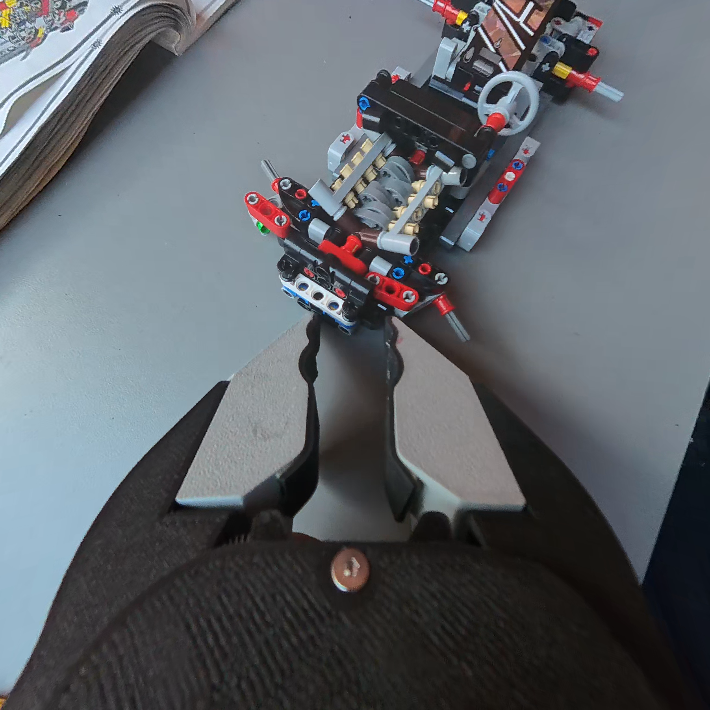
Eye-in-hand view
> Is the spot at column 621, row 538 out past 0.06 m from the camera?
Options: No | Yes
Yes
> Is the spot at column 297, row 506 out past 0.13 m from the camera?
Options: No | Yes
No
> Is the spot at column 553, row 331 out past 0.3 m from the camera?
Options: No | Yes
No
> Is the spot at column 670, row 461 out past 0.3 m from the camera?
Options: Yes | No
No
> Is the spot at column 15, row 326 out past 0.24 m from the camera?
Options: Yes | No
No
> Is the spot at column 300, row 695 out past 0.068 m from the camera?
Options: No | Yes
No
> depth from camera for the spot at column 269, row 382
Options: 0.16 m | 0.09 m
0.09 m
